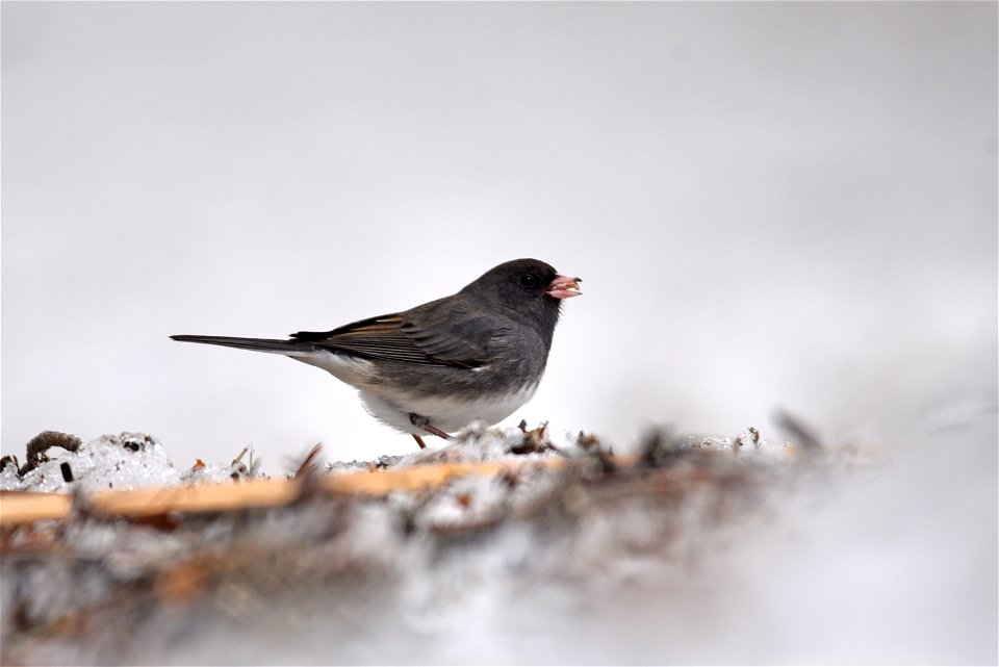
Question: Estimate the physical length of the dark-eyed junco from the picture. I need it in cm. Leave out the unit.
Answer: 13.7

